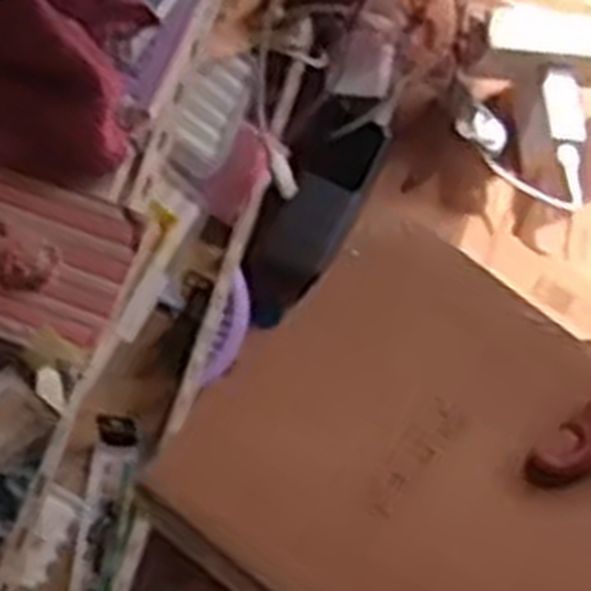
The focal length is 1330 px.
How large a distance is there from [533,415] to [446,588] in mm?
69

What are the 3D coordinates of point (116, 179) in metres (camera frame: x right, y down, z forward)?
(-0.082, -0.053, 0.617)

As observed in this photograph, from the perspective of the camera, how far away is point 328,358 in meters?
0.468

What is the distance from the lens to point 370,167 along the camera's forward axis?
100.3cm

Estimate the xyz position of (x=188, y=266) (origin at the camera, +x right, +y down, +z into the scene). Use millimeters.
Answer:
(-73, -20, 916)

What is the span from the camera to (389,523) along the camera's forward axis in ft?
1.460

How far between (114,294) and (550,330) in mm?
214

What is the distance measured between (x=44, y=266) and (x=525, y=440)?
248 millimetres

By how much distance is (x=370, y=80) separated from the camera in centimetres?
104.5

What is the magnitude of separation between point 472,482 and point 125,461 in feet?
1.555

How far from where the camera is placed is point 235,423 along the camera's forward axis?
1.482 ft

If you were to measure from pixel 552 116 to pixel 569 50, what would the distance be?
50mm

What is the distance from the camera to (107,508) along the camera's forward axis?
2.888ft

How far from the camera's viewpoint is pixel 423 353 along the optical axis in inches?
18.54

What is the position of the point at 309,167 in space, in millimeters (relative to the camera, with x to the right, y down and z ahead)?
(11, -95, 990)

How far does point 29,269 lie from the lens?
601 mm

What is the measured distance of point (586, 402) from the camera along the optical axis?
1.505 ft
